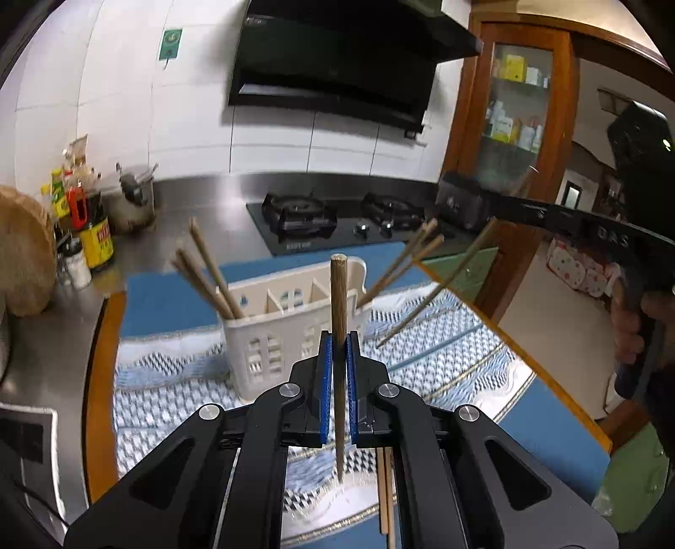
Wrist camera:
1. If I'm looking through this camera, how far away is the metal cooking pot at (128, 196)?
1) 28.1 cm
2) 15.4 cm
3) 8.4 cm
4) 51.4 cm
4
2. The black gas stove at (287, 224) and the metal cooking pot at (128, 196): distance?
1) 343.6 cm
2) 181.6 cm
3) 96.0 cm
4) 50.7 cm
4
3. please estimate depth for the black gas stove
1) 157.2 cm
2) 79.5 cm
2
